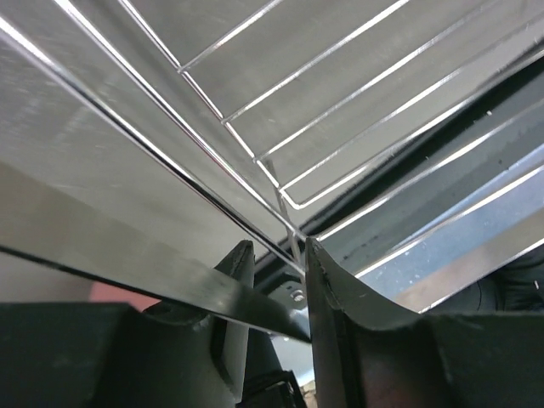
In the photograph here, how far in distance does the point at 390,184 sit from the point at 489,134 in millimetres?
91

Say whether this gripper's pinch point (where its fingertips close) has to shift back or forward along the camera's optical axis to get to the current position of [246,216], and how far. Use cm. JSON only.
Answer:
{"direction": "forward", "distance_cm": 9.3}

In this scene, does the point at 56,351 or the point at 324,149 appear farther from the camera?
the point at 324,149

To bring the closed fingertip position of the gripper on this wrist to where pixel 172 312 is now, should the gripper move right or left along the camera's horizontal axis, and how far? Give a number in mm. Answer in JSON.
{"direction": "left", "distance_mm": 23}

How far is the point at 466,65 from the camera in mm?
218

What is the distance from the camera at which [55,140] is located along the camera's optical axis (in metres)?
0.146

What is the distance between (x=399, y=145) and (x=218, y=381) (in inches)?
9.10

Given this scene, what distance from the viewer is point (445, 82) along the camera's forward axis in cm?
22.1

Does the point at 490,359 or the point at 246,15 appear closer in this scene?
the point at 490,359

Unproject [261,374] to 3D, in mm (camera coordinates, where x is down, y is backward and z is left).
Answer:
(172, -334, 15)

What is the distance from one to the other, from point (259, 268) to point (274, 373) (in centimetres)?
11.6

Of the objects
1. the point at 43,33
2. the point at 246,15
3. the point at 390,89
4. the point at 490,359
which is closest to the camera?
the point at 490,359

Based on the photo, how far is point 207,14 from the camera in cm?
13.3

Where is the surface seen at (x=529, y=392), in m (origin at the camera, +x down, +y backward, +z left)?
(0.016, -0.028, -0.022)

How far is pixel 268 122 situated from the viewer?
7.37 inches

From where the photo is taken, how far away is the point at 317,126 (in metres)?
0.205

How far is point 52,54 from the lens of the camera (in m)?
0.122

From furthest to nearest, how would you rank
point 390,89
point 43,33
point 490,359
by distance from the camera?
point 390,89, point 43,33, point 490,359

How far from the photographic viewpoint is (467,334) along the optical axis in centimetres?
3.1

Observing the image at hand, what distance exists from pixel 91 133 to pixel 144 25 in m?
0.054

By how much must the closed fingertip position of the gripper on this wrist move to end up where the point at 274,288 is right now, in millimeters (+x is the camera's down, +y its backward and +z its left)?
(68, -195, 3)

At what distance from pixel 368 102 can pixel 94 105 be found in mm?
152

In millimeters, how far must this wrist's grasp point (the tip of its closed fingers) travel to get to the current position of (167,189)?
84

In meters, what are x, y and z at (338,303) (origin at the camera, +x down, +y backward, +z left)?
(0.023, -0.079, -0.015)

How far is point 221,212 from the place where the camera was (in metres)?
0.227

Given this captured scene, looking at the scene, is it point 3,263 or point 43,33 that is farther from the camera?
point 3,263
